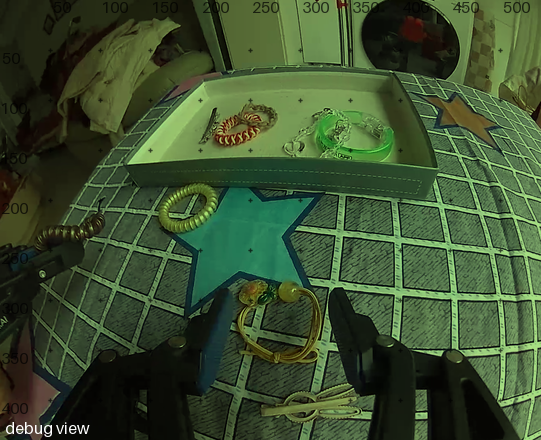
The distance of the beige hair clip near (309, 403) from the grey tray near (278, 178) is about 0.161 m.
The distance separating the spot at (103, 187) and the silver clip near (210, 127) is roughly 0.171 m.
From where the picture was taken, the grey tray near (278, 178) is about 0.195 m away.
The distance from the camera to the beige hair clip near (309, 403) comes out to 0.105 m.
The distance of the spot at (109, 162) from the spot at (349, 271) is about 0.367 m.
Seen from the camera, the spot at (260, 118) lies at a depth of 0.261 m.
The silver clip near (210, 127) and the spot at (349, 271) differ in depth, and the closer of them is the spot at (349, 271).
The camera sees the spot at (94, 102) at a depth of 0.774 m.
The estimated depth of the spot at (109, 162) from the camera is 0.316 m.
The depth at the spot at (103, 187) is 0.280 m.
